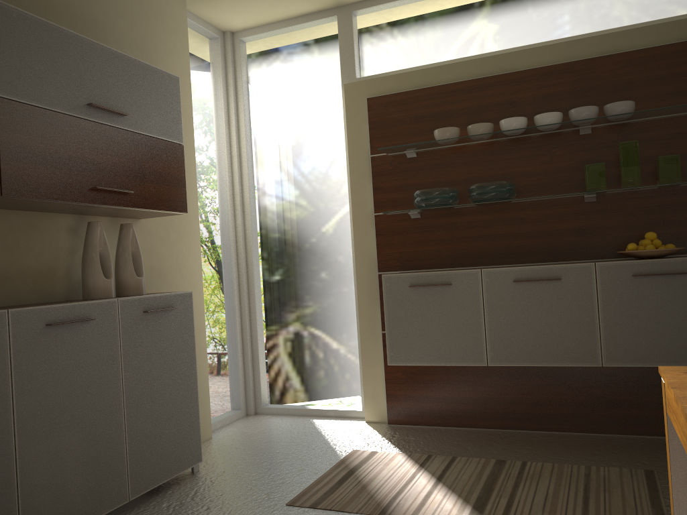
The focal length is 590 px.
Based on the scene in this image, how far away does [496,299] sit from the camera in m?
3.45

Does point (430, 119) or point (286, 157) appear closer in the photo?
point (430, 119)

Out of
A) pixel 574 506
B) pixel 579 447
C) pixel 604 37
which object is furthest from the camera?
pixel 604 37

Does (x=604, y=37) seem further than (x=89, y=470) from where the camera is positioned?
Yes

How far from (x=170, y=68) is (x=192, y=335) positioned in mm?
1770

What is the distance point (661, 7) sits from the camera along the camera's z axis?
11.7 ft

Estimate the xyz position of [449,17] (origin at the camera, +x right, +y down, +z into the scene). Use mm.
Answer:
(723, -1630, 4042)

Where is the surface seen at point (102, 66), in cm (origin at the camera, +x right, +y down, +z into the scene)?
(-115, -92, 285)

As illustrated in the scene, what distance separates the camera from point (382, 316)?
408 cm

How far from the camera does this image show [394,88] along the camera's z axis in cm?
407

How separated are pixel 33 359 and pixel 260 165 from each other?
8.41ft

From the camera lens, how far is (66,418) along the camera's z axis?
8.29 ft

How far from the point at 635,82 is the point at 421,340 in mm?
1965

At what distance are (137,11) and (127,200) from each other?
1396 mm

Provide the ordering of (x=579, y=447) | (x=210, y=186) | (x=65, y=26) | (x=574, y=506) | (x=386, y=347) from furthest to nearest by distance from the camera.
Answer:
(x=210, y=186)
(x=386, y=347)
(x=579, y=447)
(x=65, y=26)
(x=574, y=506)

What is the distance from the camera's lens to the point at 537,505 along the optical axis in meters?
2.59

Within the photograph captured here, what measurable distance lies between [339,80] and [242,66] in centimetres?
85

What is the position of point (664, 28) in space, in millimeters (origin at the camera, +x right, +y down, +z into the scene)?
(1859, -1327, 3445)

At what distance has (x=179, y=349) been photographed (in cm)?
324

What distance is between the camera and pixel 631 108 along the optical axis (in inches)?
130

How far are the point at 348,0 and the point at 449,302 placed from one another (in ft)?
7.51

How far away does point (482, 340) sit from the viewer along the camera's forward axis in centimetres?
348

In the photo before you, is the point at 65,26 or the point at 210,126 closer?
the point at 65,26
